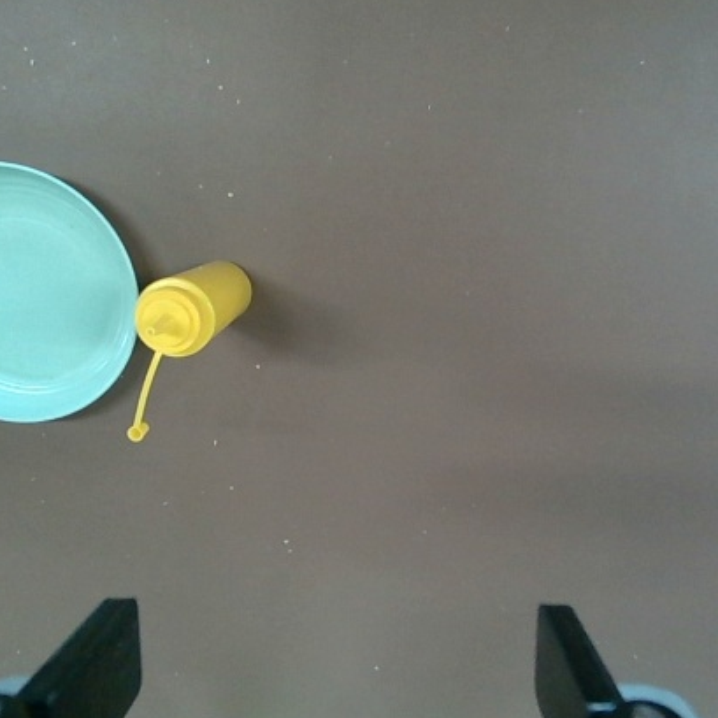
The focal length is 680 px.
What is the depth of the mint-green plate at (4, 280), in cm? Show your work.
True span ≈ 19.7 cm
Opposite edges: (5, 164), (5, 420)
Span in pixels = 420 - 164 = 256 px
Distance = focal length × true span / span in pixels = 680 × 19.7 / 256 = 52.3 cm
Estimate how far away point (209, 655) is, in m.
0.619
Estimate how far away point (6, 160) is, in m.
0.509
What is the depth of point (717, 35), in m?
0.492
